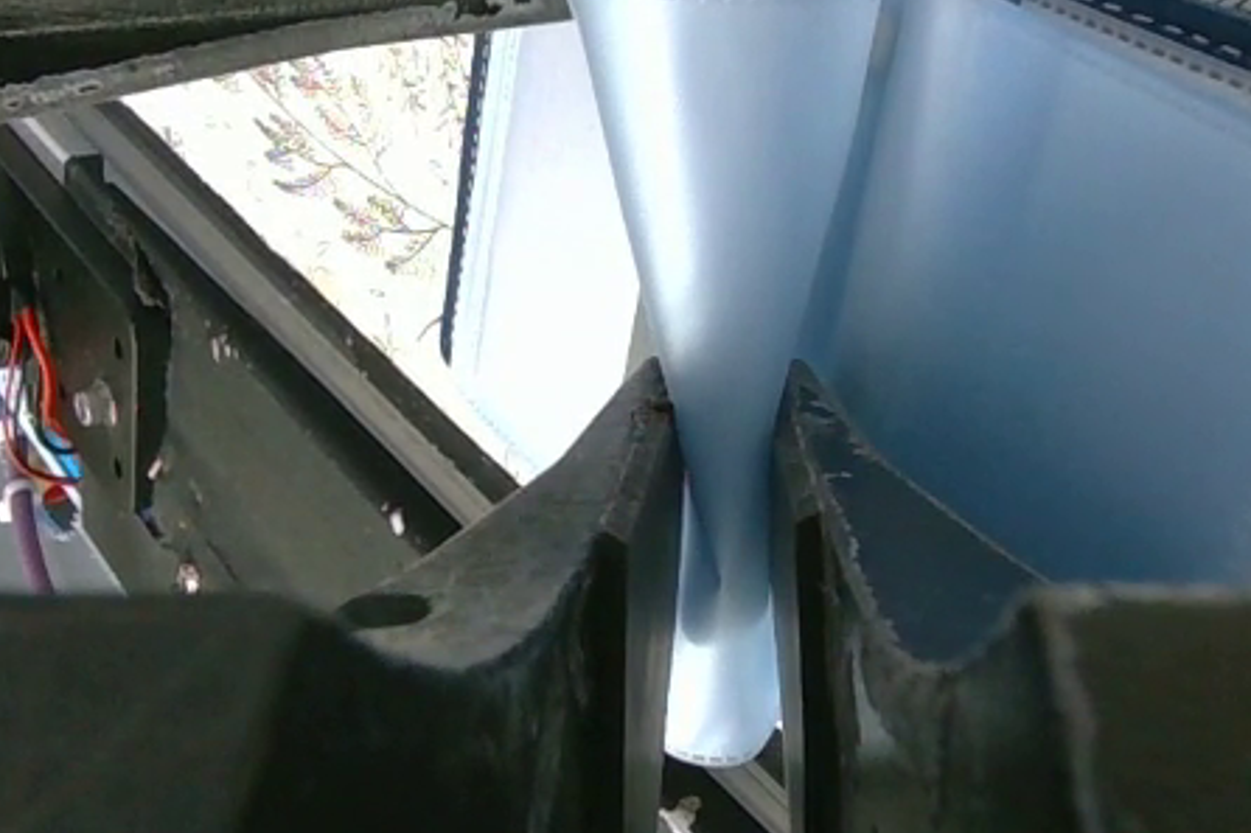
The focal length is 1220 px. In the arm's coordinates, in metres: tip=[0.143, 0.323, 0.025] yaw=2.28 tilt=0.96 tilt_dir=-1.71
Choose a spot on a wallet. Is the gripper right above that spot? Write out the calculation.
Wallet: pixel (1235, 301)
Where the gripper would land: (824, 352)
Offset right in the image ≈ 0.059 m
Offset up in the image ≈ 0.020 m
Image right, in the arm's axes = (cos(yaw), sin(yaw)) = (cos(2.28), sin(2.28)) = (-0.651, 0.759)
Image up, in the arm's axes = (-sin(yaw), cos(yaw)) = (-0.759, -0.651)
Move = offset right × image right + offset up × image up = 0.059 × (-0.651, 0.759) + 0.020 × (-0.759, -0.651) = (-0.054, 0.032) m
New position = tip + move = (0.143, 0.323) + (-0.054, 0.032) = (0.089, 0.355) m
Length of the move = √((-0.054)² + 0.032²) = 0.063 m
Lined up (within 0.02 m)? 0.063 ≥ 0.02, so no
